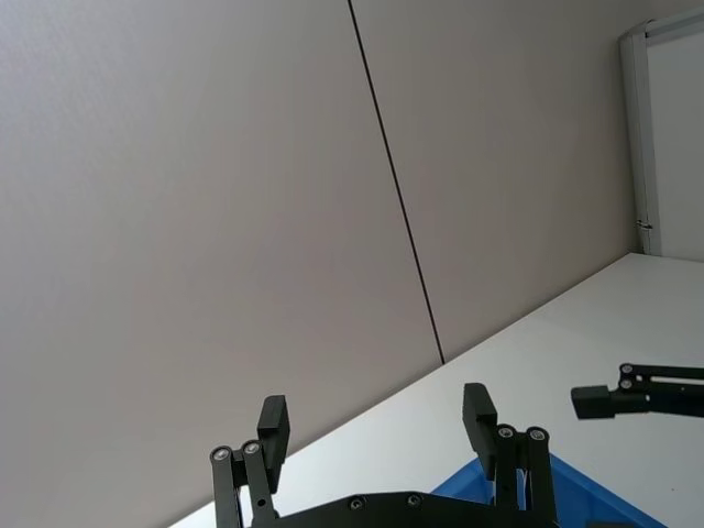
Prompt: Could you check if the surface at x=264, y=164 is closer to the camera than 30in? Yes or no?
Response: yes

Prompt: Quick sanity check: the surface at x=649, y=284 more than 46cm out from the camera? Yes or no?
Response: yes

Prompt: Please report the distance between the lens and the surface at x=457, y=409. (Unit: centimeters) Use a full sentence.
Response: The camera is separated from the surface at x=457, y=409 by 51.4cm.

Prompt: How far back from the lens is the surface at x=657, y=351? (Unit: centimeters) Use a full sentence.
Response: The surface at x=657, y=351 lies at roughly 50.7cm from the camera.

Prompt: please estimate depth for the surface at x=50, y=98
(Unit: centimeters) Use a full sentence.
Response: The surface at x=50, y=98 is at a depth of 37.7cm.

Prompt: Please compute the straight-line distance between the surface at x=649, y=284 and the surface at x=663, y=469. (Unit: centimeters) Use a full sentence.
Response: The distance from the surface at x=649, y=284 to the surface at x=663, y=469 is 35.5cm.

